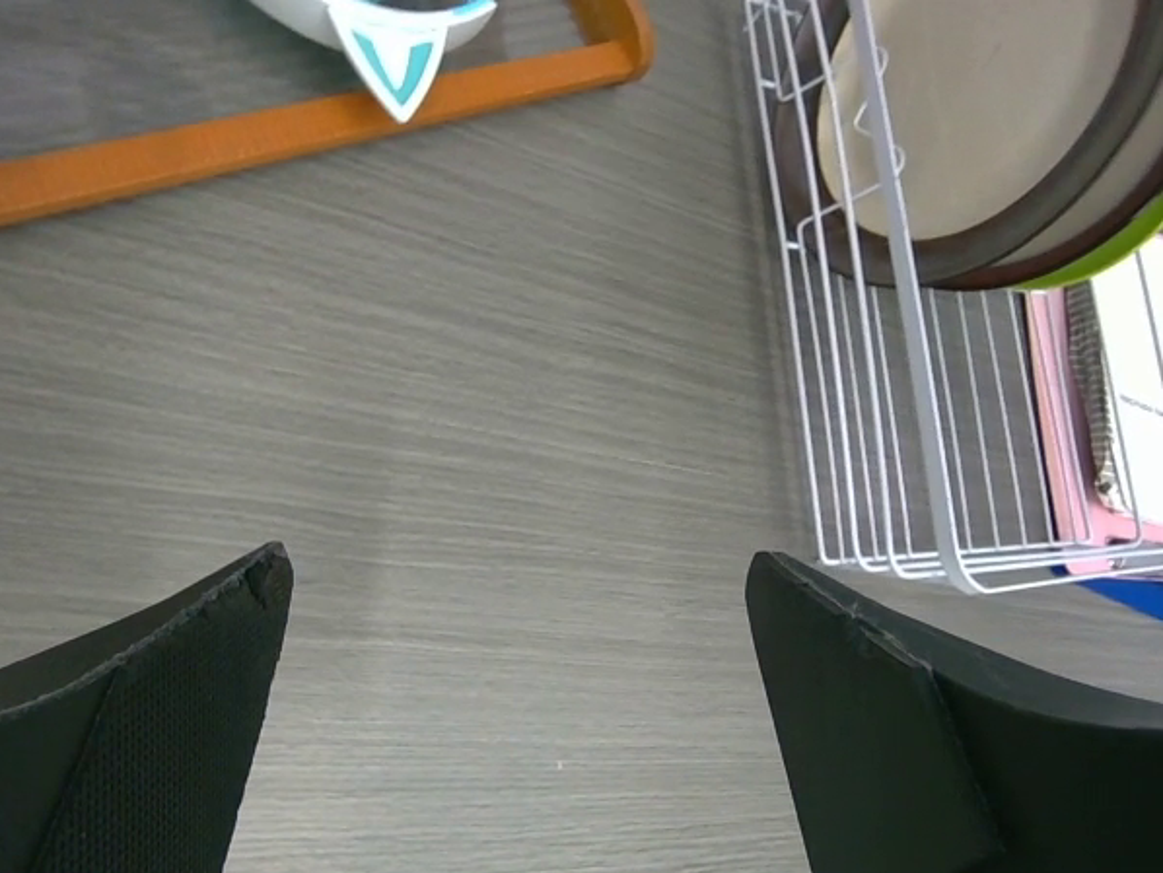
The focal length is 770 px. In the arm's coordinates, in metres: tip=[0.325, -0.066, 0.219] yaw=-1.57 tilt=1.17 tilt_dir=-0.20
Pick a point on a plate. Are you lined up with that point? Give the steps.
Plate: pixel (1018, 98)
Spot straight below the gripper: (326, 619)
Offset right in the picture ~ 0.291 m
Offset up in the picture ~ 0.255 m
Picture right, in the arm's axes = (cos(yaw), sin(yaw)) = (cos(-1.57), sin(-1.57)) = (0.001, -1.000)
Picture up, in the arm's axes = (-sin(yaw), cos(yaw)) = (1.000, 0.001)
Move = offset right * picture right + offset up * picture up = 0.291 * (0.001, -1.000) + 0.255 * (1.000, 0.001) = (0.255, -0.291) m
Goal = tip + move = (0.325, -0.066) + (0.255, -0.291) = (0.580, -0.357) m
Distance to move = sqrt(0.255**2 + (-0.291)**2) = 0.387 m
Lined up (within 0.02 m)? 0.387 >= 0.02, so no
